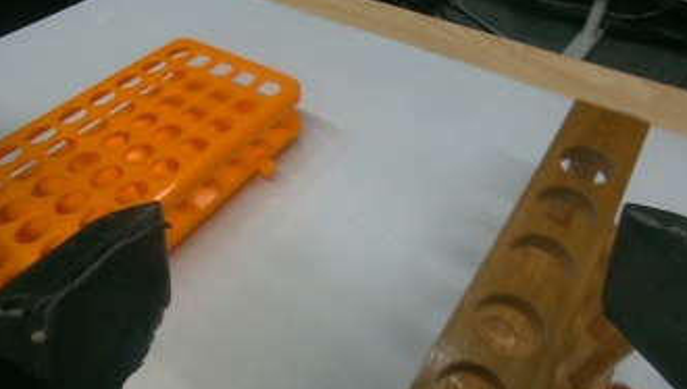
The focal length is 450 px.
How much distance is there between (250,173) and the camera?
11.67 inches

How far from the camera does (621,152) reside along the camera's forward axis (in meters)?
0.20

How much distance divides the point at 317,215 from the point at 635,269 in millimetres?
223

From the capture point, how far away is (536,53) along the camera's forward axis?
1.474ft

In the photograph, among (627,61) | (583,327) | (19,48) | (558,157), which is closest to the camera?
(558,157)

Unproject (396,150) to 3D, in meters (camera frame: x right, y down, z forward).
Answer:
(0.038, -0.032, 0.329)

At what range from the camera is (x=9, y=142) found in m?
0.27

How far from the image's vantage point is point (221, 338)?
237 mm

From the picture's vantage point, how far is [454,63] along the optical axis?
15.88 inches

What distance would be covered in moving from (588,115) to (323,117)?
0.19 meters

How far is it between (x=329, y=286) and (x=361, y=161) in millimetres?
103

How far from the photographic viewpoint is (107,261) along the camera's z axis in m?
0.07

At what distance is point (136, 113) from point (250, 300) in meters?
0.14

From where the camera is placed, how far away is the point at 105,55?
0.43m

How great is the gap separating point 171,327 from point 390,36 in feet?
1.19

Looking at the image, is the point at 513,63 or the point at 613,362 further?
the point at 513,63

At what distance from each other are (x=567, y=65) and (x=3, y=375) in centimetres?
47.9

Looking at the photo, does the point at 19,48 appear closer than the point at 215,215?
No

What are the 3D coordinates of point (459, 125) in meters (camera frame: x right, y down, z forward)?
(0.088, -0.052, 0.346)

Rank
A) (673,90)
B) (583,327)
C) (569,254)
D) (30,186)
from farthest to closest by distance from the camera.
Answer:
(673,90) → (30,186) → (583,327) → (569,254)

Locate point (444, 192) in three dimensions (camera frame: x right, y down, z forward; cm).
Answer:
(6.7, -0.1, 30.1)

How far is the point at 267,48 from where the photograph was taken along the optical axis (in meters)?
0.43

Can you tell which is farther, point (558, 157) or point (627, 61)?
point (627, 61)
